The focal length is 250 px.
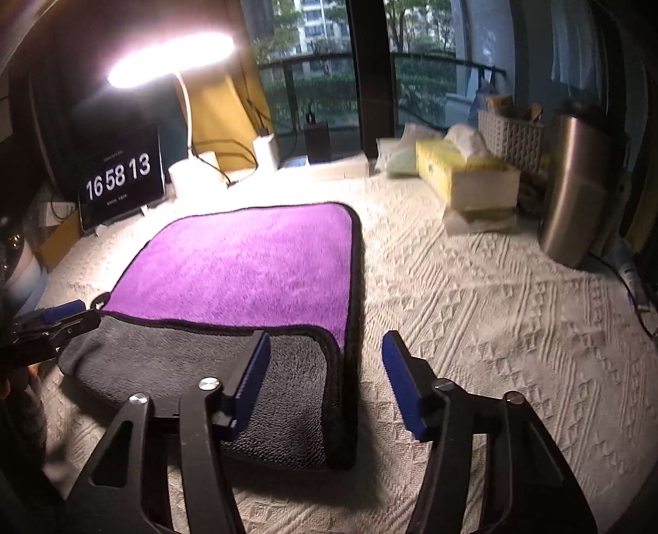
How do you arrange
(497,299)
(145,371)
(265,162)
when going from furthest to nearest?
(265,162) > (497,299) > (145,371)

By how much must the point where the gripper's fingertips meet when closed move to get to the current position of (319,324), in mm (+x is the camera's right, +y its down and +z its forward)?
(-5, 3, 47)

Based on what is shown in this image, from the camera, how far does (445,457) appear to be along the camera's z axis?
0.045m

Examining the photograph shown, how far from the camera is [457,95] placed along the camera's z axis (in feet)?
6.084

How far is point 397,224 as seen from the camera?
10.63 inches

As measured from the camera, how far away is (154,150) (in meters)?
0.386

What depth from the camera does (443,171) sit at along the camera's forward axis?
8.97 inches

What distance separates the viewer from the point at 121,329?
181 mm

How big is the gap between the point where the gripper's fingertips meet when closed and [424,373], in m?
0.059

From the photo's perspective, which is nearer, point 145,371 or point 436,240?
point 145,371

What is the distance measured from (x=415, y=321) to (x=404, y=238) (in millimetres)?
103

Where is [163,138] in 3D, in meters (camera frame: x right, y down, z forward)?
(-0.342, -0.276, 0.402)

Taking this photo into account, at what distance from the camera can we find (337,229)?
26.7 centimetres

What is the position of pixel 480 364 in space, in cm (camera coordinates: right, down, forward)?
(10.2, 6.4, 13.6)

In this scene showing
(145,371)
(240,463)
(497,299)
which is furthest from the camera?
(497,299)

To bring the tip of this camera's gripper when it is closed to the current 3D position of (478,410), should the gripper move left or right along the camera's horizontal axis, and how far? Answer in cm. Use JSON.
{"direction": "right", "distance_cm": 5.0}

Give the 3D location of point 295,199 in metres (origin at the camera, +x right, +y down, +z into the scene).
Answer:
(-0.041, -0.096, 0.341)

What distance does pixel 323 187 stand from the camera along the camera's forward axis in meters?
0.365

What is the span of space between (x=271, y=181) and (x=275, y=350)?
305mm

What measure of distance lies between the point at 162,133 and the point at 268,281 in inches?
17.77

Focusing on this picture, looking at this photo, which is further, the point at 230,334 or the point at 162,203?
the point at 162,203

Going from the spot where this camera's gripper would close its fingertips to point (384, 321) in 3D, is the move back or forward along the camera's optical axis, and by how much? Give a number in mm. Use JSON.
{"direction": "forward", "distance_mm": 49}

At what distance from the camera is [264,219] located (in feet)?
1.005

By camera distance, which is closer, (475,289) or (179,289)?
(475,289)

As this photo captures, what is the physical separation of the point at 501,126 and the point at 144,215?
63.9 centimetres

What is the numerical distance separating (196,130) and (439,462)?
523mm

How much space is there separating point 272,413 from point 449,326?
132 millimetres
